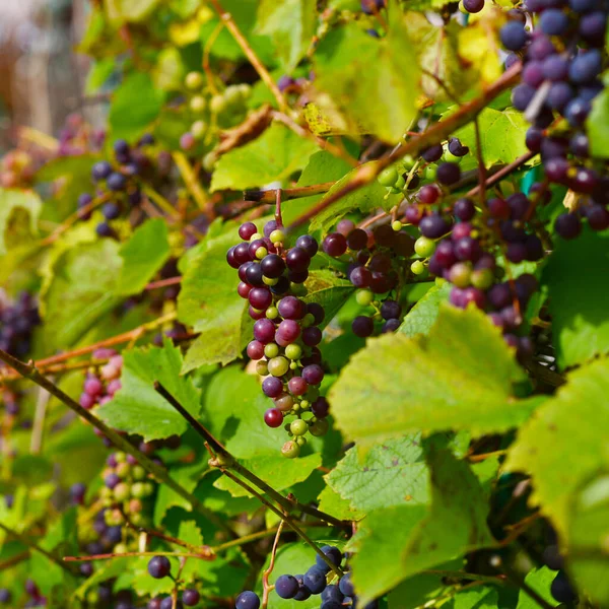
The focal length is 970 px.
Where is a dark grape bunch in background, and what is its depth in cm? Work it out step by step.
Pixel: (283, 328)
Opposite edges: (265, 224), (299, 452)
Size in the image = √((299 - 265)² + (452 - 224)²) = 231 px
Physical size ≈ 14.8 cm
Depth = focal length × physical size / size in the image = 970 × 14.8 / 231 = 62.1 cm
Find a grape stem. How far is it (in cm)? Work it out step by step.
Pixel: (418, 143)
Opposite edges: (288, 228), (522, 68)
Size in the image = √((522 - 288)² + (228 - 68)²) = 283 px
Physical size ≈ 14.2 cm
Depth = focal length × physical size / size in the image = 970 × 14.2 / 283 = 48.7 cm
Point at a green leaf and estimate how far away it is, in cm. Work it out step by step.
Pixel: (431, 382)
Opposite edges: (330, 400), (517, 365)
Size in the image = √((517 - 330)² + (400 - 365)²) = 190 px
Physical size ≈ 9.4 cm
Depth = focal length × physical size / size in the image = 970 × 9.4 / 190 = 48.0 cm
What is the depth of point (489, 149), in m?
0.646
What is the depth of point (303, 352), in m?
0.631
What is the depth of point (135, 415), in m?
0.815
